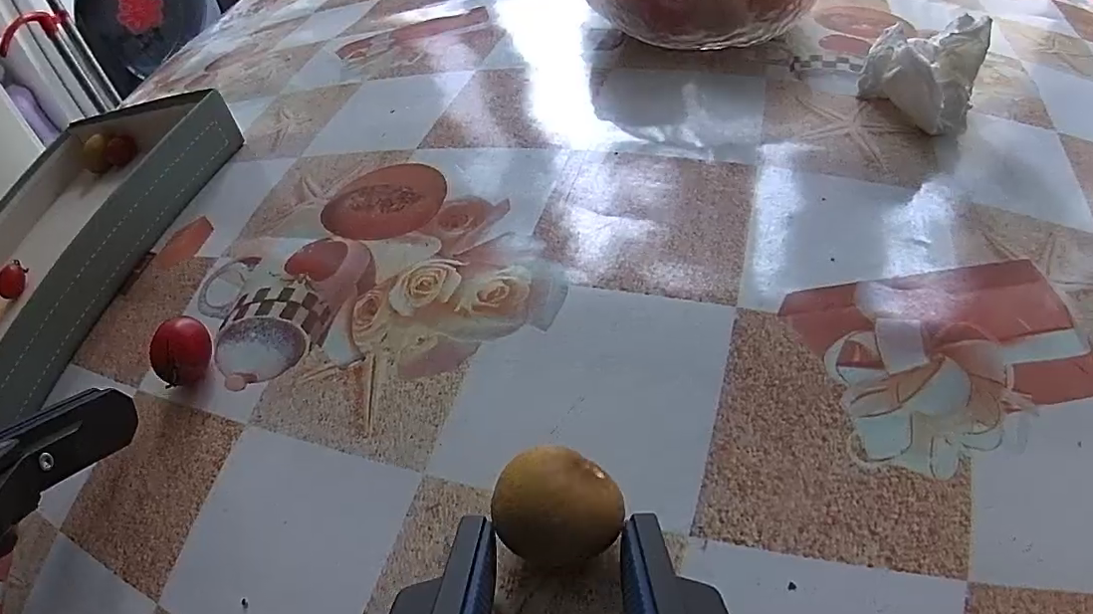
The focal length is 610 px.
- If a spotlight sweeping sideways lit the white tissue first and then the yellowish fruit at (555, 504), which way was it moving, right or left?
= left
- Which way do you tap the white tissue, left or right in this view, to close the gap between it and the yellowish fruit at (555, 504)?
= left
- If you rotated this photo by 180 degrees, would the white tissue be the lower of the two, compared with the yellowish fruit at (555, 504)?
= yes
